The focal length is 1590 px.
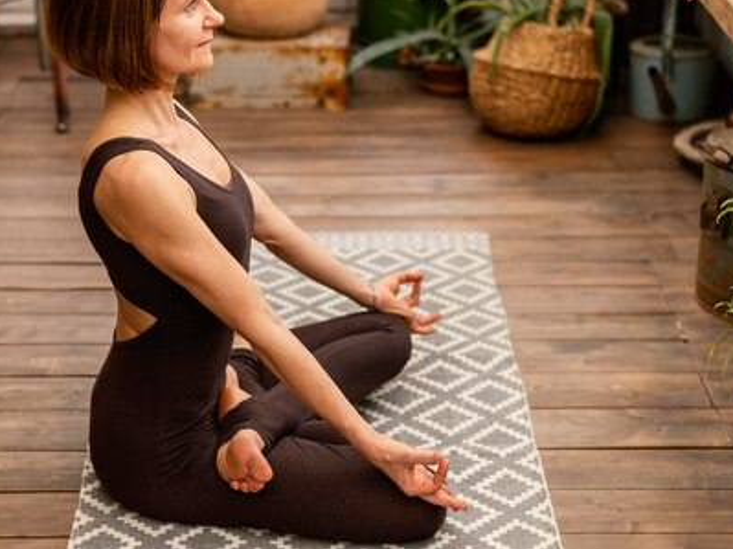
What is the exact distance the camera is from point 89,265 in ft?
12.3

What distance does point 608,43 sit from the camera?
176 inches

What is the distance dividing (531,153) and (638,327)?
1.12 metres

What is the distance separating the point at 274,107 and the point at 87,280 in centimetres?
134

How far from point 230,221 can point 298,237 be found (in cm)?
42

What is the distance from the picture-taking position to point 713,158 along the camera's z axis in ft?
11.1

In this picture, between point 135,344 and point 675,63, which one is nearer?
point 135,344

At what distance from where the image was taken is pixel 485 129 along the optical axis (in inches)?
183

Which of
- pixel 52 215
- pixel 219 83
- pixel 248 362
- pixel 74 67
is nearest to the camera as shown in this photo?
pixel 74 67

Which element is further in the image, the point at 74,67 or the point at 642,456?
the point at 642,456

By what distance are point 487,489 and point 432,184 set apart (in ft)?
5.05

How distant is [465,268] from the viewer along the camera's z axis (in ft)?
12.2

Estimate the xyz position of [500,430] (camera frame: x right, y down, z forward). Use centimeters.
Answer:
(25, 30, 303)

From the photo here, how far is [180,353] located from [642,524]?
84 centimetres

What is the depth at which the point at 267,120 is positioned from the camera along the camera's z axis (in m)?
4.73

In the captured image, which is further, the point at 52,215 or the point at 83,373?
the point at 52,215

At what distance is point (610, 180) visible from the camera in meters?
4.28

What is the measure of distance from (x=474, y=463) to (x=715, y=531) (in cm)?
45

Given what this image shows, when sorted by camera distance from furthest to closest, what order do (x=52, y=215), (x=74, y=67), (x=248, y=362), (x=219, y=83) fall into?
(x=219, y=83) → (x=52, y=215) → (x=248, y=362) → (x=74, y=67)

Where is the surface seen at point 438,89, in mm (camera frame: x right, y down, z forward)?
(222, -576, 4938)

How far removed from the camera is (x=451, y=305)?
11.6ft

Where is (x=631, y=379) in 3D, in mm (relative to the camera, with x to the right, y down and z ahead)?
(535, 212, 3244)

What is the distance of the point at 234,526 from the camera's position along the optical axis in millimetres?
2690
